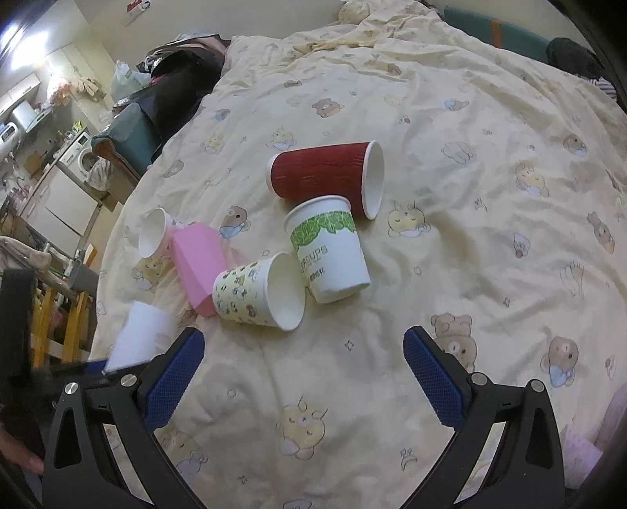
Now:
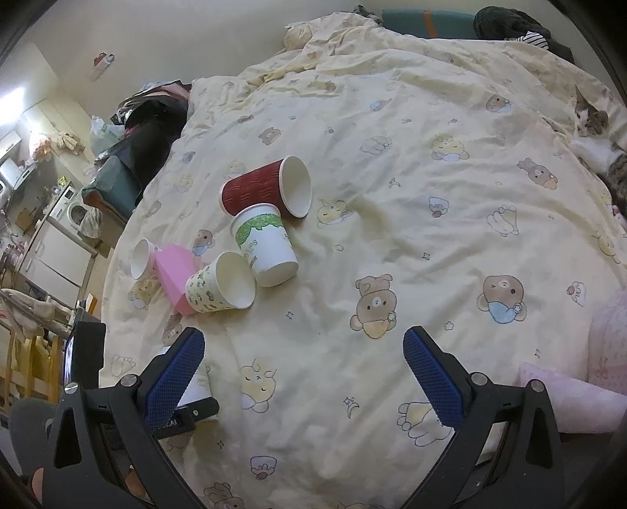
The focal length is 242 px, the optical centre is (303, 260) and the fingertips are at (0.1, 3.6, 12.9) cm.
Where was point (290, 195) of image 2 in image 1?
[369, 190]
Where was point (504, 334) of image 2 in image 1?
[555, 397]
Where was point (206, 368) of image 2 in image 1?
[230, 392]
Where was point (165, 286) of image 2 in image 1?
[182, 273]
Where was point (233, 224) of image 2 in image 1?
[289, 214]
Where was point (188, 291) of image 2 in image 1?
[218, 295]
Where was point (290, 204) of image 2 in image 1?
[367, 203]
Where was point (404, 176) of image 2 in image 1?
[491, 200]
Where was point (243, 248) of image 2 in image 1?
[304, 252]
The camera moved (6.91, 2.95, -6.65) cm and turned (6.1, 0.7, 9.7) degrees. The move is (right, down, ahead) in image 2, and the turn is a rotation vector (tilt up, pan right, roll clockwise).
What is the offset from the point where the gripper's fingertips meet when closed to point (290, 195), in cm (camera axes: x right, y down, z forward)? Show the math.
Same point in image 1: (369, 190)
Lens distortion: small
Without the rotation = (369, 190) rotated by (-6.1, -0.7, -9.7) degrees = (354, 208)
Shift in x = 354 − 290 = 64 px
Pixels from centre = 354 − 303 = 51 px
Depth = (focal length × move right − pixels from centre × move ahead) ÷ shift = (242 × 6.91 − 51 × (-6.65)) ÷ 64 = (1672.22 − (-339.15)) ÷ 64 = 2011.37 ÷ 64 = 31.4 cm
Right of the camera ≈ -1.7 cm
Down from the camera ≈ -8.7 cm
Offset = (right, down, depth) − fingertips = (-1.7, -8.7, 31.4) − (0.1, 3.6, 12.9) = (-1.8, -12.3, 18.5) cm
Between the fingers? no
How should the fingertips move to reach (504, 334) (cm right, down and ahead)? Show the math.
Same point in image 1: (555, 397)
Lens distortion: too large to triangulate
Depth by eye ≈ 15.3 cm
Right of the camera ≈ 18.2 cm
Down from the camera ≈ 6.7 cm
Offset = (right, down, depth) − fingertips = (18.2, 6.7, 15.3) − (0.1, 3.6, 12.9) = (18.1, 3.1, 2.4) cm
Between the fingers? no
